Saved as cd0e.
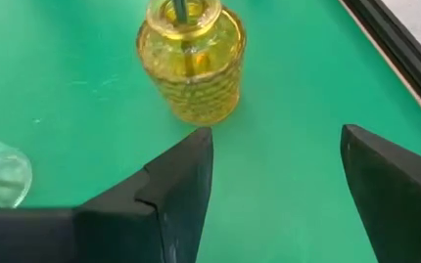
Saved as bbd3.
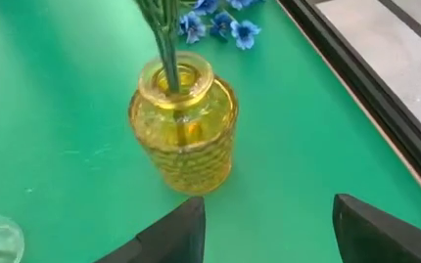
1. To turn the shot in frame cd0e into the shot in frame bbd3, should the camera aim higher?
yes
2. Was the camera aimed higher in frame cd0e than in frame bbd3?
no
